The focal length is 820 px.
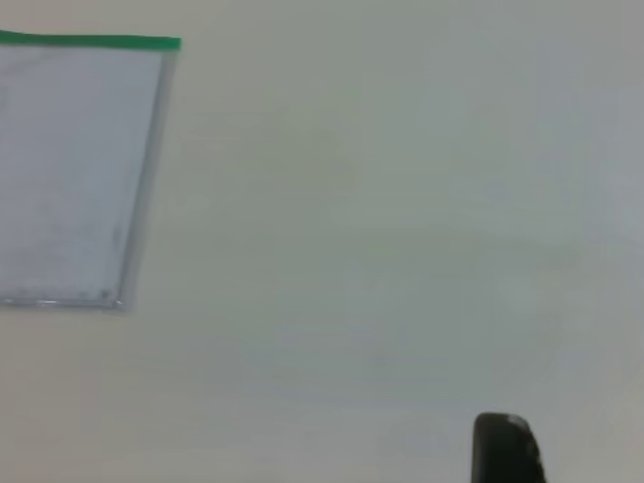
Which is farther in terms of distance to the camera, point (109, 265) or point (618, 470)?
point (109, 265)

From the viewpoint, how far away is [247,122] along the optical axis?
1.985 feet

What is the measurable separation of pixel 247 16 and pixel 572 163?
0.917 feet

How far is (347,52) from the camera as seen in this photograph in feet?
2.109

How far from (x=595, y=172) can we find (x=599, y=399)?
6.76 inches

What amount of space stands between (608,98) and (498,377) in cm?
25.0

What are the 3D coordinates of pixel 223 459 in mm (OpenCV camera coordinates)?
(-56, 124, 472)

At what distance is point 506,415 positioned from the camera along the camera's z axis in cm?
48.4

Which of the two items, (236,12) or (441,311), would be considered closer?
(441,311)

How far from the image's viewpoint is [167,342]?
511mm

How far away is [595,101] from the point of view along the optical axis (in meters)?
0.615

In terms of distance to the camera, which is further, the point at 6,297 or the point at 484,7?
the point at 484,7

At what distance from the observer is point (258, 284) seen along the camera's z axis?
53.3cm

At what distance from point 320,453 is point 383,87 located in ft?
0.937

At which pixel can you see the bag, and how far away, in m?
(38,172), 0.580 m

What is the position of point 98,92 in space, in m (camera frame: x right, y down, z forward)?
(-0.165, -0.110, 0.619)

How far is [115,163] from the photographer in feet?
1.917

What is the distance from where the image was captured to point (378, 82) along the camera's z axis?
626 mm
